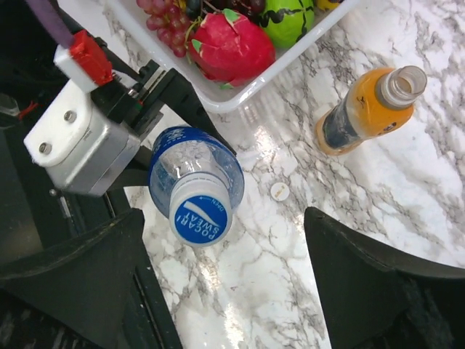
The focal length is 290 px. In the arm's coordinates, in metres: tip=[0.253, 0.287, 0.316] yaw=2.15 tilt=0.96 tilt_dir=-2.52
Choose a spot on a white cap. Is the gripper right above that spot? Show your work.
White cap: pixel (200, 212)
Spot straight below the gripper: (222, 213)
Offset right in the picture ≈ -0.009 m
Offset up in the picture ≈ 0.001 m
Picture right, in the arm's axes = (cos(yaw), sin(yaw)) = (cos(2.15), sin(2.15)) = (-0.547, 0.837)
Picture up, in the arm's axes = (-sin(yaw), cos(yaw)) = (-0.837, -0.547)
Move = offset right × picture right + offset up × picture up = -0.009 × (-0.547, 0.837) + 0.001 × (-0.837, -0.547) = (0.004, -0.008) m
New position = tip + move = (0.253, 0.287) + (0.004, -0.008) = (0.257, 0.279) m
Length of the move = √(0.004² + (-0.008)²) = 0.009 m
Lined up (within 0.02 m)? 0.009 < 0.02, so yes
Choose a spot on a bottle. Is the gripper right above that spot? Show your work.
Bottle: pixel (196, 176)
Spot straight below the gripper: (222, 213)
Offset right in the picture ≈ -0.013 m
Offset up in the picture ≈ 0.019 m
Picture right, in the arm's axes = (cos(yaw), sin(yaw)) = (cos(2.15), sin(2.15)) = (-0.547, 0.837)
Picture up, in the arm's axes = (-sin(yaw), cos(yaw)) = (-0.837, -0.547)
Move = offset right × picture right + offset up × picture up = -0.013 × (-0.547, 0.837) + 0.019 × (-0.837, -0.547) = (-0.009, -0.021) m
New position = tip + move = (0.253, 0.287) + (-0.009, -0.021) = (0.244, 0.266) m
Length of the move = √((-0.009)² + (-0.021)²) = 0.023 m
Lined up (within 0.02 m)? 0.023 ≥ 0.02, so no
